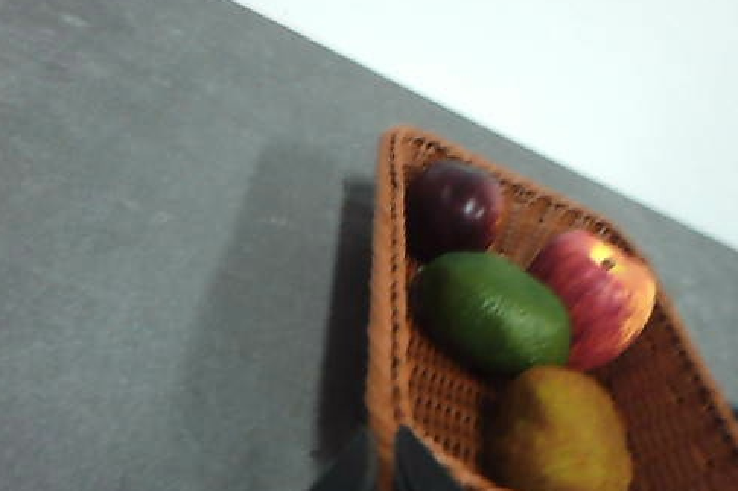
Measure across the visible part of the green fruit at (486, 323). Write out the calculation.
Actual span ≈ 5.7 cm
Edges: (459, 362), (525, 270)
Apparent span = √((525 - 459)² + (362 - 270)²) = 113 px
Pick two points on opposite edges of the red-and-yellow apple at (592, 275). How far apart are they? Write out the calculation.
Actual span ≈ 7.1 cm
Edges: (574, 230), (623, 351)
Apparent span = √((623 - 574)² + (351 - 230)²) = 131 px
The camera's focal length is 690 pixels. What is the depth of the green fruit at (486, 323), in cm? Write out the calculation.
Depth = focal length · actual span / apparent span = 690 · 5.7 / 113 = 34.8 cm
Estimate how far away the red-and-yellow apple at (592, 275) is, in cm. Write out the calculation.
Depth = focal length · actual span / apparent span = 690 · 7.1 / 131 = 37.4 cm
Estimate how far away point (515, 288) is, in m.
0.336
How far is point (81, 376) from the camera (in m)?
0.255
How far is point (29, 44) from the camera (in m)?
0.418
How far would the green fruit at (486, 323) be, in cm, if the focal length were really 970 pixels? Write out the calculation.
Depth = focal length · actual span / apparent span = 970 · 5.7 / 113 = 48.9 cm
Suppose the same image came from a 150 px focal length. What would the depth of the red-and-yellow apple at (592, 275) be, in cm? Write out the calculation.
Depth = focal length · actual span / apparent span = 150 · 7.1 / 131 = 8.1 cm
